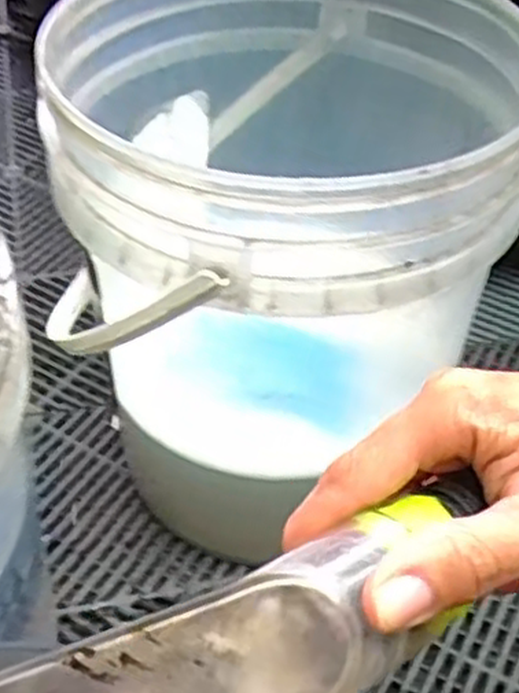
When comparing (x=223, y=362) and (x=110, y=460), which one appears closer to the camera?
(x=223, y=362)

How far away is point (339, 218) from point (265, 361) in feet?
0.722

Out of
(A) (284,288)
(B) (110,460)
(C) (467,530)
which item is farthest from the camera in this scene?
(B) (110,460)

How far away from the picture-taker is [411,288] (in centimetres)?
45.1

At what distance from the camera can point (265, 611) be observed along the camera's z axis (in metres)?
0.239

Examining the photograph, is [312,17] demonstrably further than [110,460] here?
No

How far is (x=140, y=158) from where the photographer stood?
407 mm

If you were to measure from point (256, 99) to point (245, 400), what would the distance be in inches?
9.58

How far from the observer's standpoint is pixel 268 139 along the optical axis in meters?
0.703

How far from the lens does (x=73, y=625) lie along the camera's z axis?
63.8 centimetres

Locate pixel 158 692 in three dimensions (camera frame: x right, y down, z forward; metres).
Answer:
(-0.029, 0.101, 0.246)

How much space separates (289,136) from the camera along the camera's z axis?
2.286 feet

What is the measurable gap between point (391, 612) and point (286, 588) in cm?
3.1

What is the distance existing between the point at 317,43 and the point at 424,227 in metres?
0.273

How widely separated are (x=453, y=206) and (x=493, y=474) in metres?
0.201

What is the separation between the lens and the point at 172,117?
0.653m

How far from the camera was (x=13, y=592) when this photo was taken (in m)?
0.460

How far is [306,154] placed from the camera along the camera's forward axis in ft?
2.326

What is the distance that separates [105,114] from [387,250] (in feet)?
0.841

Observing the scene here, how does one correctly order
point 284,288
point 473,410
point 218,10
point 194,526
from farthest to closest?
point 194,526 → point 218,10 → point 284,288 → point 473,410

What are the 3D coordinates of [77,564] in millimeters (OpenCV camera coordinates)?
(-145, 174, 675)

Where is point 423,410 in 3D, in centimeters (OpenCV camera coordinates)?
(5.2, 2.0, 26.7)
